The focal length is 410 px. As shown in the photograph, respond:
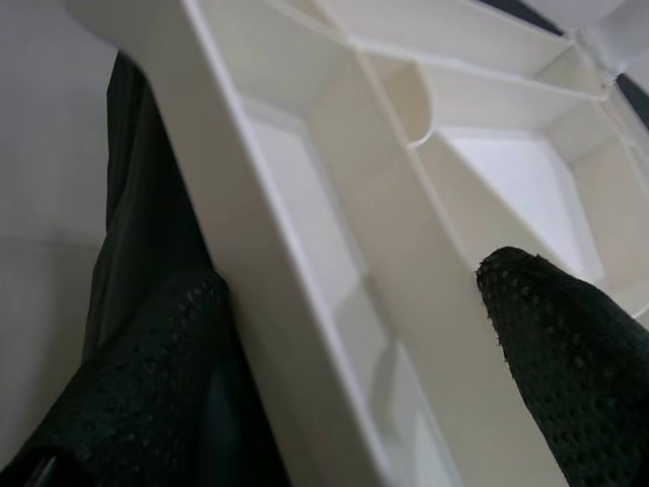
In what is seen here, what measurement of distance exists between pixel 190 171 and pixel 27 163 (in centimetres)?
91.5

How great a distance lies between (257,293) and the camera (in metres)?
0.089

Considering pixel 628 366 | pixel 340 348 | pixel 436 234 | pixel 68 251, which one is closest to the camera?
pixel 628 366

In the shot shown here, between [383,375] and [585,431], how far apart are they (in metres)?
0.057

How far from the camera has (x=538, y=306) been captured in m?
0.075

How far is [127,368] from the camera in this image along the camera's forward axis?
0.061m

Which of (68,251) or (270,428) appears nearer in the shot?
(270,428)

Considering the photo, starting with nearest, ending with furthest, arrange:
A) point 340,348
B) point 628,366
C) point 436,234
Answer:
point 628,366, point 340,348, point 436,234

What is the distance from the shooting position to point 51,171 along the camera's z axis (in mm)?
823

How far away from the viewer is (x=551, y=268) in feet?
0.277

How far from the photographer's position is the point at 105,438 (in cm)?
5.4

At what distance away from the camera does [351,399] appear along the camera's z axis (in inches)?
2.90

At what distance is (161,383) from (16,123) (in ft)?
3.247

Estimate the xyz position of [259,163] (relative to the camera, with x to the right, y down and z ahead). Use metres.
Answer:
(-0.014, -0.017, 0.086)

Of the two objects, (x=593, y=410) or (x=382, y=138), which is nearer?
(x=593, y=410)

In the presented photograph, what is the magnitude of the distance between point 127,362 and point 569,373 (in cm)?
7.0

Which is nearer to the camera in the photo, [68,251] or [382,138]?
[382,138]

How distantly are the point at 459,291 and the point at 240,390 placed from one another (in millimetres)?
60

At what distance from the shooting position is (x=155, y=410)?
63 mm

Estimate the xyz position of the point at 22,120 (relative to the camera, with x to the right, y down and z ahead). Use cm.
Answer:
(-61.2, -24.8, 81.9)

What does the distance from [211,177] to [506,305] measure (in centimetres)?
7.0

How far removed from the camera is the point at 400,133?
0.123 m

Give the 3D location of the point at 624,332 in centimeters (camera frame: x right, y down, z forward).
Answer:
(4.5, 1.3, 6.2)
